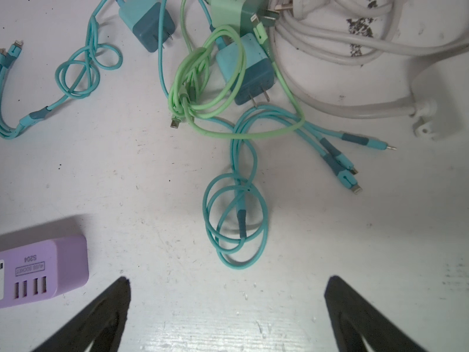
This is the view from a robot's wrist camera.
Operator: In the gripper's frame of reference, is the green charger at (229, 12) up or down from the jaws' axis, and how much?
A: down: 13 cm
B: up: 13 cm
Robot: B: up: 13 cm
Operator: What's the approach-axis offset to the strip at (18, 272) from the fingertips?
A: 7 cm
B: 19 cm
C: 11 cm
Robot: A: 7 cm
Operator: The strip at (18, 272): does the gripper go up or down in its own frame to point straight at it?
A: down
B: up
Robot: A: down
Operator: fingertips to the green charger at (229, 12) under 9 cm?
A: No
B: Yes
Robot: A: No
